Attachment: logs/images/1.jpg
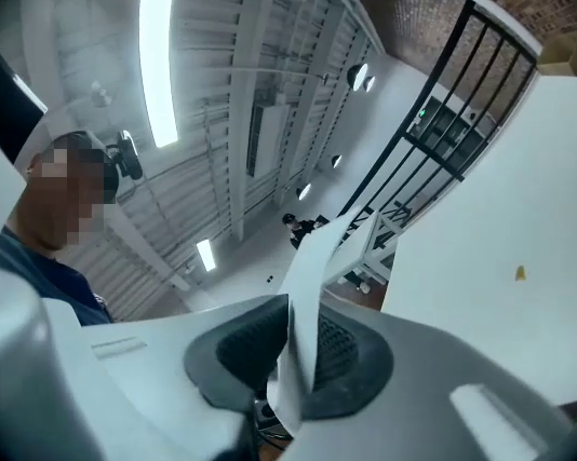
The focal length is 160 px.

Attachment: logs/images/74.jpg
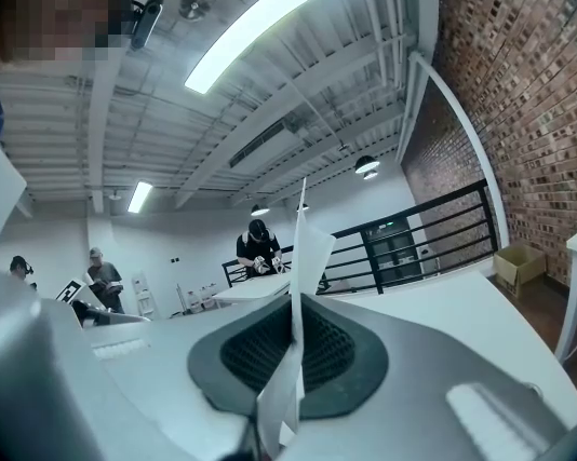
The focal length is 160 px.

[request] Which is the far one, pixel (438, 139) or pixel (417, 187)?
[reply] pixel (417, 187)
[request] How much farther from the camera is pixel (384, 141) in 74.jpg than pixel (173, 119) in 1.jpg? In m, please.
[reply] 2.81
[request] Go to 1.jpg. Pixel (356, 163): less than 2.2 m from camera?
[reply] no
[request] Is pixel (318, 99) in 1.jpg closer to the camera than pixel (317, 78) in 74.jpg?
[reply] no
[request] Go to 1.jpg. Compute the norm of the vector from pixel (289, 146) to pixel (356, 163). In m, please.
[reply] 3.15
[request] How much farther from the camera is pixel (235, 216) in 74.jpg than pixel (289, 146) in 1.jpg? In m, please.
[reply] 1.47
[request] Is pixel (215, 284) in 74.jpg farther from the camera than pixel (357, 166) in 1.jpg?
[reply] no
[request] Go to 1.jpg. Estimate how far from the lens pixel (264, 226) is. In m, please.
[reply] 4.66
